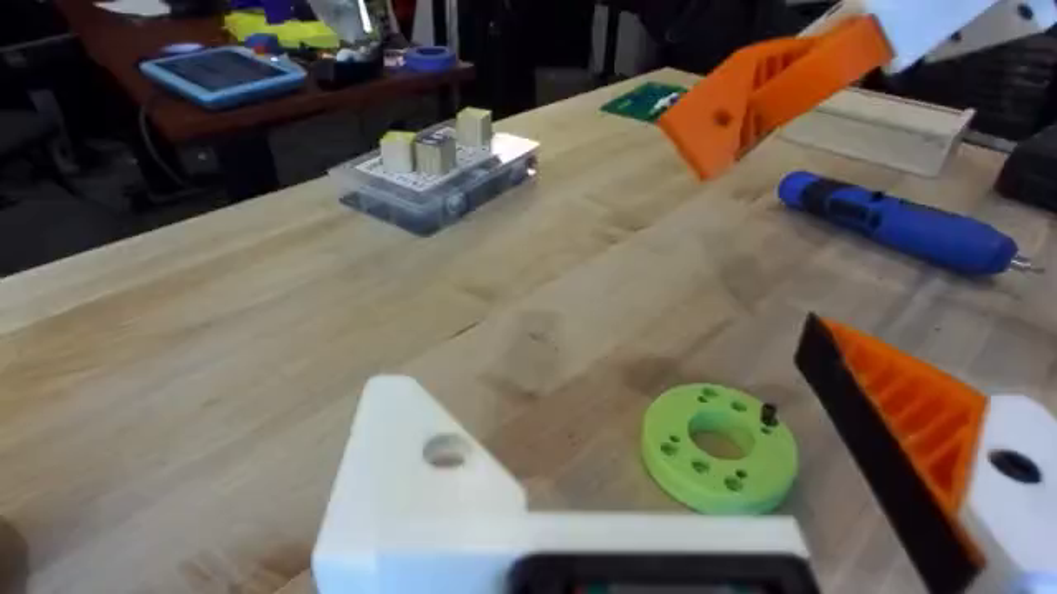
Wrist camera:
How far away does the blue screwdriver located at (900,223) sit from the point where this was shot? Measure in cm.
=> 54.1 centimeters
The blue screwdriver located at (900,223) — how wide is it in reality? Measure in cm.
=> 4.6 centimeters
